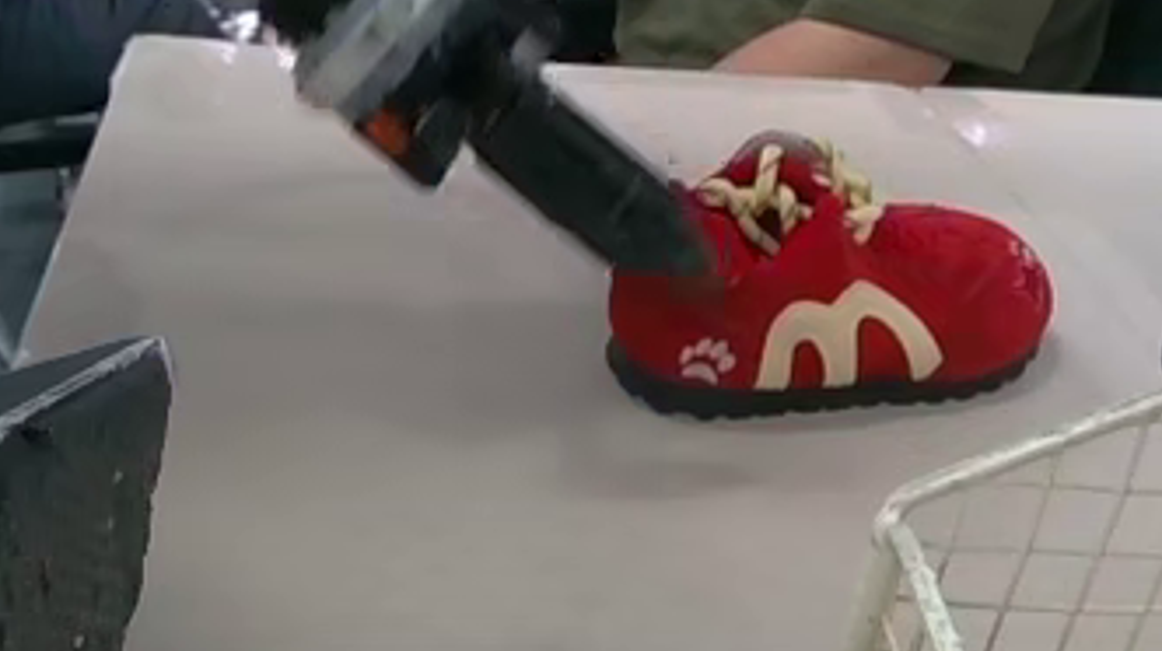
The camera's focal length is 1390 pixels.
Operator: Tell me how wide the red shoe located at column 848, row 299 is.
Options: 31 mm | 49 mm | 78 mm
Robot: 78 mm
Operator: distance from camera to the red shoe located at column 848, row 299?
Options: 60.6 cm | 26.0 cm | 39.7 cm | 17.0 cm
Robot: 39.7 cm
